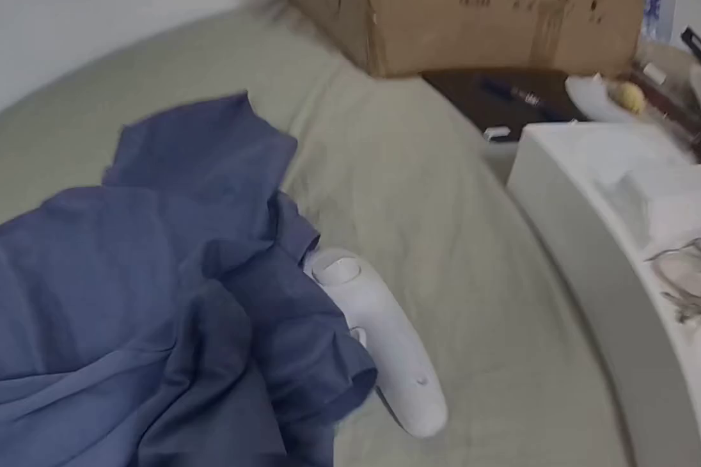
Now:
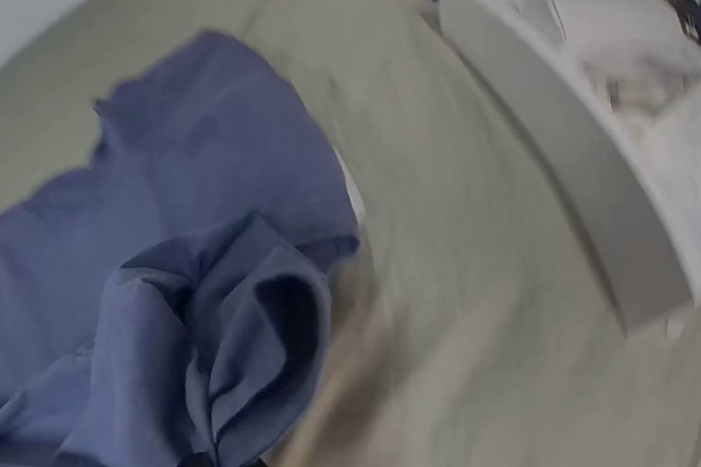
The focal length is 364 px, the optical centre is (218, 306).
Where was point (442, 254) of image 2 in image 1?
[509, 462]
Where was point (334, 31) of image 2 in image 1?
[395, 163]
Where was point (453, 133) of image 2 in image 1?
[524, 319]
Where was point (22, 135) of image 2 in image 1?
[16, 207]
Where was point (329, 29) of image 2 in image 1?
[390, 159]
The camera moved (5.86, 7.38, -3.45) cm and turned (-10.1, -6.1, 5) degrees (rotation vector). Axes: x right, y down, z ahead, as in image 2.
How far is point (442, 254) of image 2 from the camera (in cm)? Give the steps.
Same point in image 1: (509, 462)
Lens distortion: too large to triangulate
Estimated depth ≈ 17.4 cm
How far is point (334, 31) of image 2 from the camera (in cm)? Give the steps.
Same point in image 1: (395, 163)
Lens distortion: too large to triangulate
Estimated depth ≈ 26.4 cm
